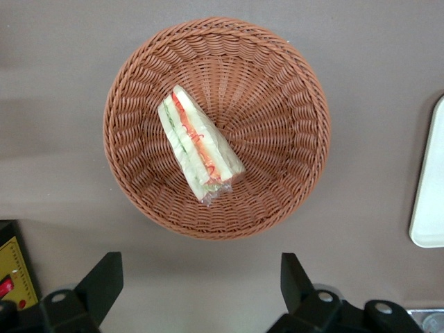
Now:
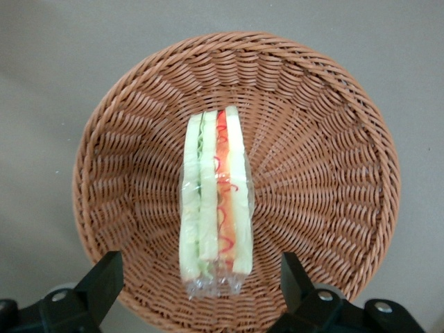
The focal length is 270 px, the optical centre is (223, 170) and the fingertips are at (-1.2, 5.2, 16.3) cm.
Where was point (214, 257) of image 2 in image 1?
[207, 179]
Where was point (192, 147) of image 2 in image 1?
[168, 126]
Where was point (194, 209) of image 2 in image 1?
[186, 161]
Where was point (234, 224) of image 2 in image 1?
[209, 156]
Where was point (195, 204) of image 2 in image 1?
[185, 158]
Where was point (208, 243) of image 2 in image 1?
[199, 174]
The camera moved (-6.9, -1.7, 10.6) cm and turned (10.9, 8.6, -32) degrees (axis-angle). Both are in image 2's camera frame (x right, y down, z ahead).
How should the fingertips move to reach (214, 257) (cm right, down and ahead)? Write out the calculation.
Match in image 1: (207, 179)
Lens distortion: small
With the camera's turn undone = (207, 179) rotated by (-10.9, -8.6, 32) degrees = (150, 208)
Parallax in x = 150 - 214 = -64 px
Pixels from centre = 150 - 223 = -73 px
Depth = (focal length × move right - pixels from centre × move ahead) / parallax = (270 × (-6.9) - (-73) × 10.6) / (-64) = (-1863 - (-773.8)) / (-64) = -1089.2 / (-64) = 17.0 cm
Right of the camera = (x - centre x) × depth / focal length = (214 - 223) × 17.0 / 270 = -0.6 cm
Down from the camera = (y - centre y) × depth / focal length = (257 - 170) × 17.0 / 270 = 5.5 cm
Offset = (right, down, depth) - fingertips = (-0.6, 5.5, 17.0) - (-1.2, 5.2, 16.3) = (0.6, 0.3, 0.7) cm
Is that point where the fingertips would close? maybe
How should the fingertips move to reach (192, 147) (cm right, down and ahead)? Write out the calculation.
Match in image 1: (168, 126)
Lens distortion: small
With the camera's turn undone = (168, 126) rotated by (-10.9, -8.6, 32) degrees = (147, 141)
Parallax in x = 147 - 192 = -45 px
Pixels from centre = 147 - 223 = -76 px
Depth = (focal length × move right - pixels from centre × move ahead) / parallax = (270 × (-6.9) - (-76) × 10.6) / (-45) = (-1863 - (-805.6)) / (-45) = -1057.4 / (-45) = 23.5 cm
Right of the camera = (x - centre x) × depth / focal length = (192 - 223) × 23.5 / 270 = -2.7 cm
Down from the camera = (y - centre y) × depth / focal length = (147 - 170) × 23.5 / 270 = -2.0 cm
Offset = (right, down, depth) - fingertips = (-2.7, -2.0, 23.5) - (-1.2, 5.2, 16.3) = (-1.5, -7.2, 7.2) cm
Is that point where the fingertips would close? no
